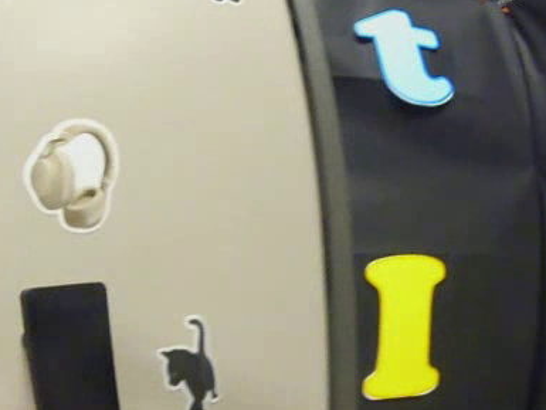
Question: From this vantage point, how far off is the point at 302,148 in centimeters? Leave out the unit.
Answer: 33.2

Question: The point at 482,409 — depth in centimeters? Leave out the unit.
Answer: 82.3

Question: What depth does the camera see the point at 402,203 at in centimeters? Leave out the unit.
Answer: 86.6

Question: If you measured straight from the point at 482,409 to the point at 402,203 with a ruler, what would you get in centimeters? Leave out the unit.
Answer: 53.0

